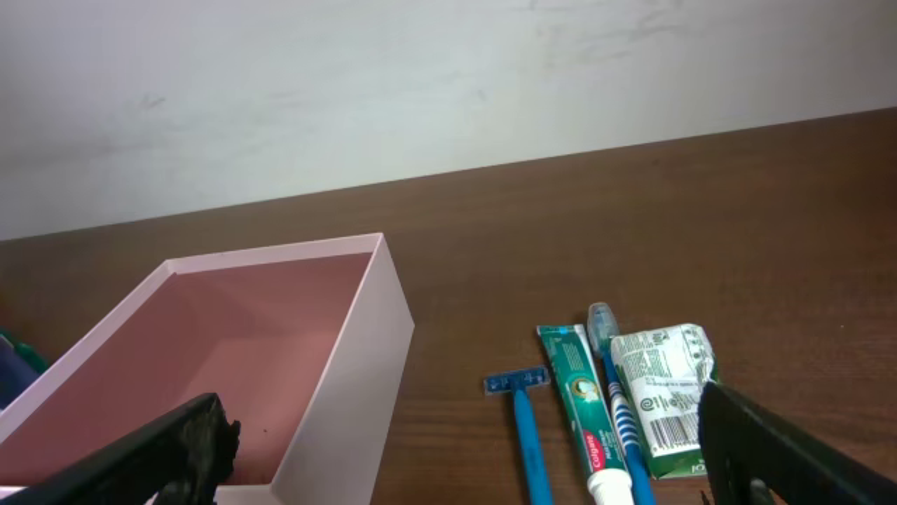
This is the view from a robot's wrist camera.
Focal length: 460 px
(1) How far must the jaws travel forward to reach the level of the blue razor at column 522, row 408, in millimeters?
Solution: 136
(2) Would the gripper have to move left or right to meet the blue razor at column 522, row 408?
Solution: right
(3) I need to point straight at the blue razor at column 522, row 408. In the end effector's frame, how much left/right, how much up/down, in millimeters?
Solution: 45 right, then 127 down
